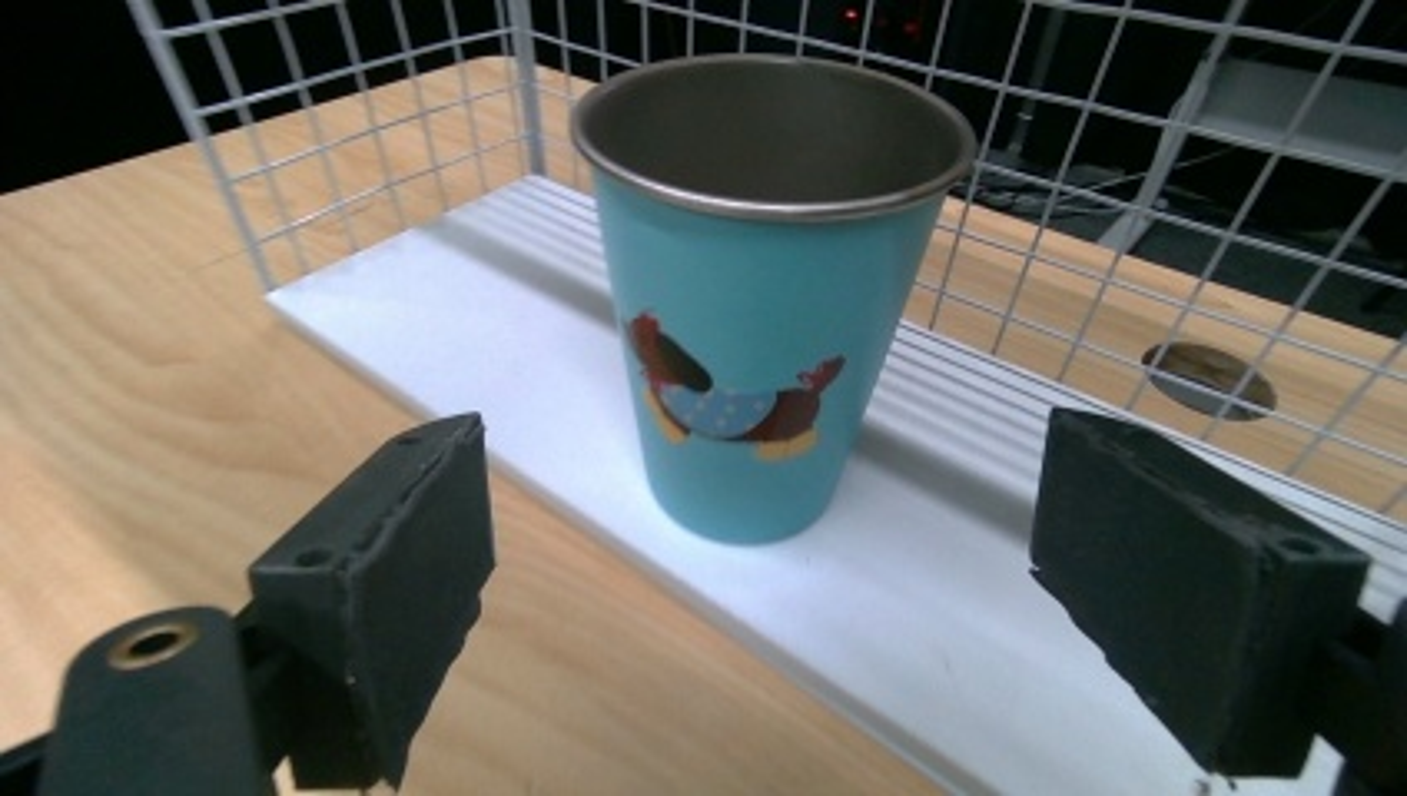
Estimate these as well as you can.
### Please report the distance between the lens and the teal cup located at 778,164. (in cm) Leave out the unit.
19.5

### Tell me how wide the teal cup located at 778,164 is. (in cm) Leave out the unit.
7.0

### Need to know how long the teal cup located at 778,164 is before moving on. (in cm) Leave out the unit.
11.2

